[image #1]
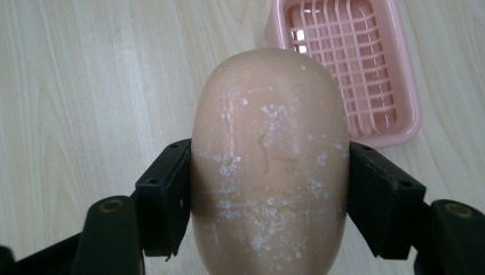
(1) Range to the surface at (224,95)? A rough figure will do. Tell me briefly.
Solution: About 0.07 m from the camera.
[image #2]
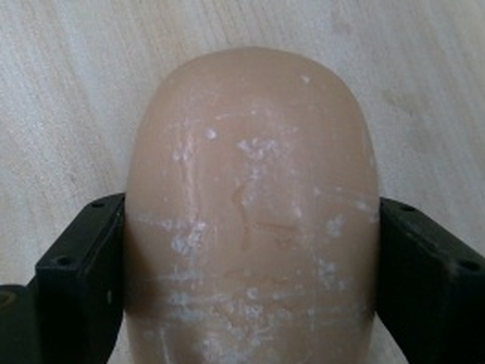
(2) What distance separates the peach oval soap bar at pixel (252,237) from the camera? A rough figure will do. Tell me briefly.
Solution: Somewhere near 0.07 m.
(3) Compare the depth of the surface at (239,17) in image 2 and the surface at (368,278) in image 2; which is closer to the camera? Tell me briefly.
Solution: It looks like the surface at (368,278) in image 2 is nearer.
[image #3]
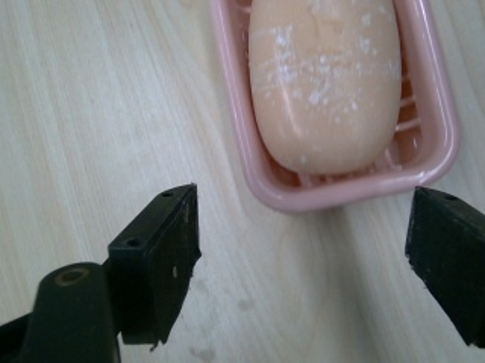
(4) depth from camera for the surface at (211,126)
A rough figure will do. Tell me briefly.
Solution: 0.17 m from the camera.
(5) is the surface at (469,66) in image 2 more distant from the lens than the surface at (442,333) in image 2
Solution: Yes.
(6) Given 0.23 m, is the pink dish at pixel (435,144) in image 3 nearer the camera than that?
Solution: Yes.
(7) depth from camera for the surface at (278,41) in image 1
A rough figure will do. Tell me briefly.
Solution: Depth: 0.17 m.
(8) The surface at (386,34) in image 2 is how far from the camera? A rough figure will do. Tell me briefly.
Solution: Maybe 0.11 m.
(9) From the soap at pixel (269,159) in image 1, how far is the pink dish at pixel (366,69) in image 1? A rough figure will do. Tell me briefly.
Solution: Just about 0.15 m.
